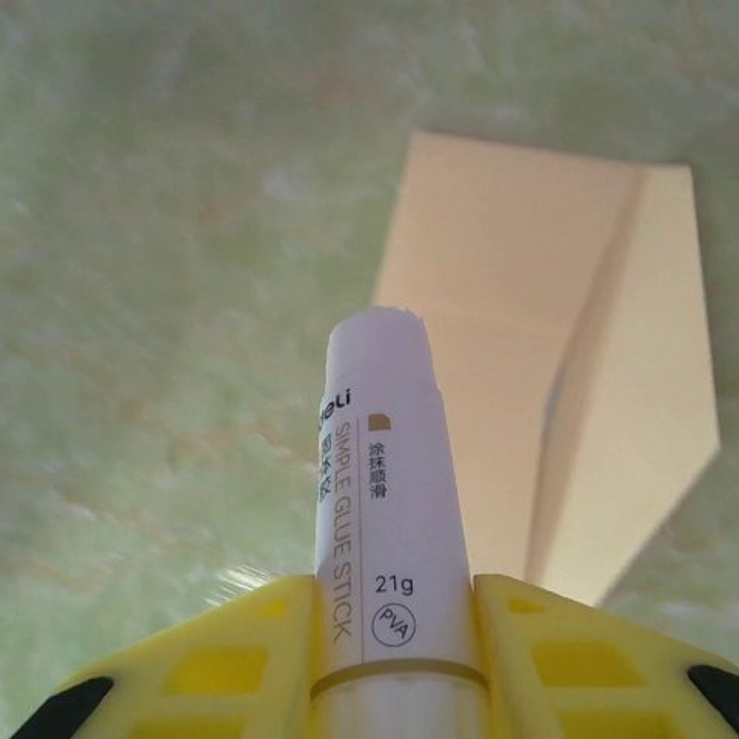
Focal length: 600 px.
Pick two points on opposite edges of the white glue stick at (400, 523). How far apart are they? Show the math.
True size ~ 2.2 cm
Endpoints: (317, 523), (461, 523)
Size in the image = 461 - 317 = 144 px
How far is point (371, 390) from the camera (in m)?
0.11
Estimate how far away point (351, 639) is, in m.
0.08
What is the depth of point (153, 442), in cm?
33.5
